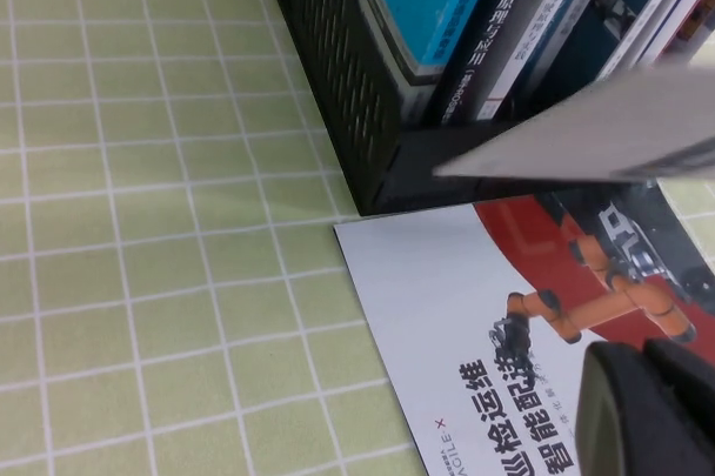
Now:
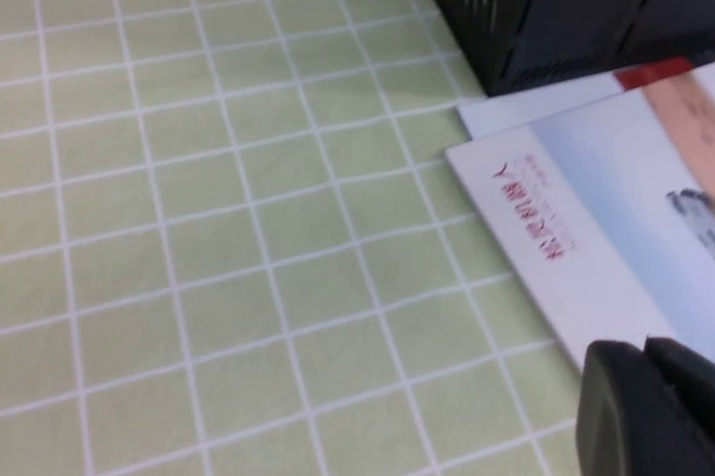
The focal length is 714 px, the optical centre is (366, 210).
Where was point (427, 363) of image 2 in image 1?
[272, 470]
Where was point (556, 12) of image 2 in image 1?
[421, 157]
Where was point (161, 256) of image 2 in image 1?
[31, 349]
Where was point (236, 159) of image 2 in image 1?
[119, 256]
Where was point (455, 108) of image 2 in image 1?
[332, 225]
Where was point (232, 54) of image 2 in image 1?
[127, 151]
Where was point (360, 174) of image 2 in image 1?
[234, 280]
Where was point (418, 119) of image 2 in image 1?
[295, 231]
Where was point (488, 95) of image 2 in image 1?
[361, 215]
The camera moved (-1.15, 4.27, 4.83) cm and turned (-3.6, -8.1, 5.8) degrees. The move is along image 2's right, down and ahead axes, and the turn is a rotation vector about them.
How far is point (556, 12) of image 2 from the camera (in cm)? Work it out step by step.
Match in image 1: (421, 157)
Lens distortion: small
With the camera's turn undone = (421, 157) rotated by (3.6, 8.1, -5.8) degrees = (517, 99)
Disparity in y = 99 − 12 = 87 px
Pixels from centre = 99 − 210 = -111 px
Depth = (focal length × move down − pixels from centre × move ahead) ÷ disparity = (714 × 4.27 − (-111) × 4.83) ÷ 87 = (3048.78 − (-536.13)) ÷ 87 = 3584.91 ÷ 87 = 41.2 cm
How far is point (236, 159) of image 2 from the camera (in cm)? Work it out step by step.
Match in image 1: (119, 256)
Lens distortion: small
With the camera's turn undone = (119, 256) rotated by (3.6, 8.1, -5.8) degrees = (231, 229)
Disparity in y = 229 − 159 = 70 px
Pixels from centre = 229 − 210 = 19 px
Depth = (focal length × move down − pixels from centre × move ahead) ÷ disparity = (714 × 4.27 − 19 × 4.83) ÷ 70 = (3048.78 − 91.77) ÷ 70 = 2957.01 ÷ 70 = 42.2 cm
